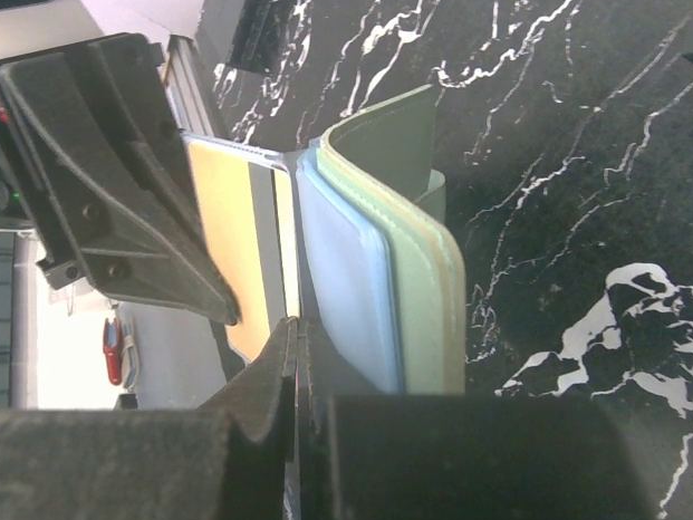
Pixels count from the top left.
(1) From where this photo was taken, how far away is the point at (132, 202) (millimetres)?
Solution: That's 176 millimetres.
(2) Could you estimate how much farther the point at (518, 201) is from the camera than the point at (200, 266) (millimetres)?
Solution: The point at (518, 201) is farther by 50 millimetres.
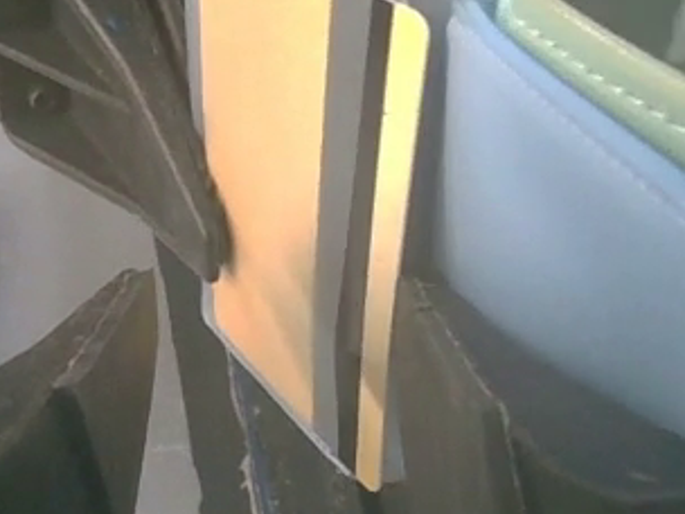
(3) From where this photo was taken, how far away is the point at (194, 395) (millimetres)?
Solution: That's 483 millimetres.
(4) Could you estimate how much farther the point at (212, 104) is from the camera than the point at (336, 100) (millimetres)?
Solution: The point at (212, 104) is farther by 28 millimetres.
